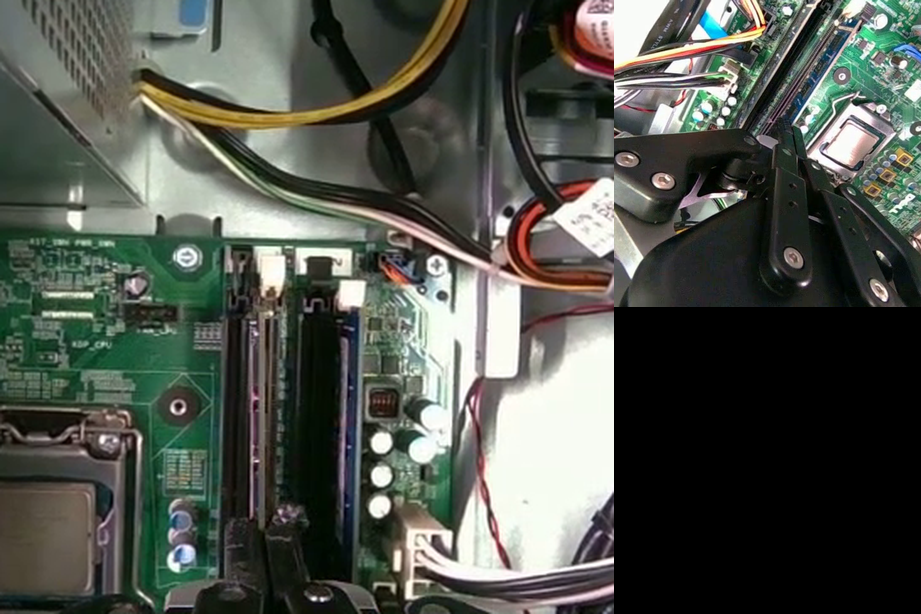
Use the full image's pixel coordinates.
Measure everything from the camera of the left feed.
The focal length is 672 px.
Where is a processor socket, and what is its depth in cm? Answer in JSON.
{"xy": [46, 532], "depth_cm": 18.9}
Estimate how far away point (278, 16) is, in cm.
20.6
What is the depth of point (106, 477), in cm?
19.1
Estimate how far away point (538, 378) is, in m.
0.212
